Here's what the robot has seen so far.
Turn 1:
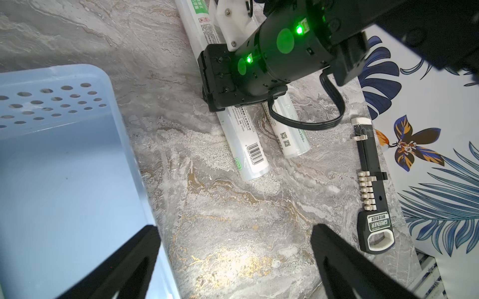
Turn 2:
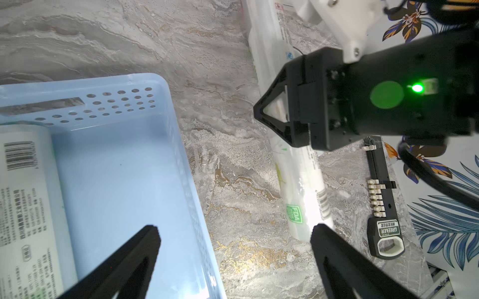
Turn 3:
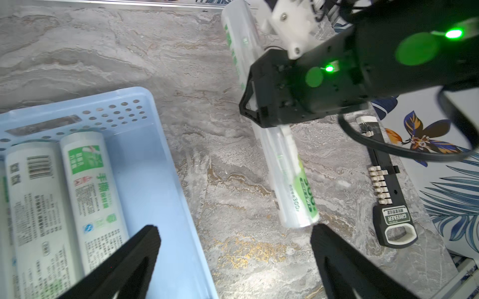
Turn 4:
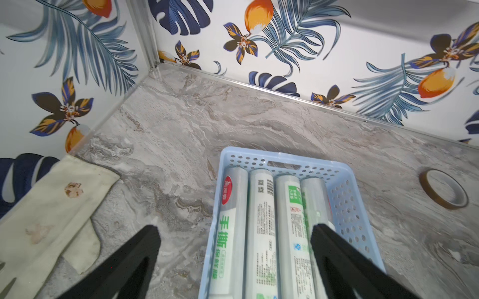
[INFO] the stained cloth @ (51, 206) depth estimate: 30.1 cm
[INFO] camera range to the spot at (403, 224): 35.6 cm
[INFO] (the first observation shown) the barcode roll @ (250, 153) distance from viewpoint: 24.9 cm
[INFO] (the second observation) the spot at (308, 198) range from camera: 17.3 cm
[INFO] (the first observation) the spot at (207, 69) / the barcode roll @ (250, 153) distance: 12.2 cm
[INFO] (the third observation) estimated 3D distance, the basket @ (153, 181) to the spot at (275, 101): 22.5 cm
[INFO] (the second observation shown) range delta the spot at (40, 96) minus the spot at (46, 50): -7.6 cm
